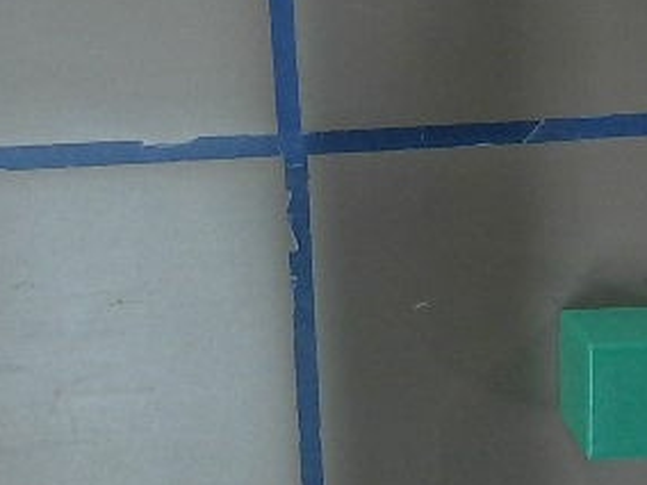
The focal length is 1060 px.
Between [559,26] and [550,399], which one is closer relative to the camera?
[559,26]

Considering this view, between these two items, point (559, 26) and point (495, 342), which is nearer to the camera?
point (559, 26)

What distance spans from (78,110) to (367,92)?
0.121 metres

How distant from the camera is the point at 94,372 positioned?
466 mm

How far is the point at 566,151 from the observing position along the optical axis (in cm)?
44.9

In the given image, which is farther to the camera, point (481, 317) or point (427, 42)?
point (481, 317)

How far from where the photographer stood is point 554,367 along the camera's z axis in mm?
471

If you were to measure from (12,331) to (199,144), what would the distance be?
0.377ft

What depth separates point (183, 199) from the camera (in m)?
0.449

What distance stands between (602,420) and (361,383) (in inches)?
4.19

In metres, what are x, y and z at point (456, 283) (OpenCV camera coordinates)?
(0.058, 0.018, 0.461)

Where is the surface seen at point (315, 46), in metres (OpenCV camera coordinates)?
(-0.003, -0.081, 0.436)

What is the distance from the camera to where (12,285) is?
45.6 centimetres

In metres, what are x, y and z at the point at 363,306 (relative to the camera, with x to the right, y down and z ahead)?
(0.017, 0.028, 0.462)

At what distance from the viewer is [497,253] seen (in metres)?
0.458

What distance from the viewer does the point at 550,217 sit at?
0.456 m

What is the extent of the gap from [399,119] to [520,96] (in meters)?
0.052

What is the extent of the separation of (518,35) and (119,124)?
171 millimetres

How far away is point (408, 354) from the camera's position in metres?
0.468

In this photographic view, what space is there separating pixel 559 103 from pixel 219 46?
0.145 m

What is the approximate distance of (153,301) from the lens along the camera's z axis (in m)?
0.459
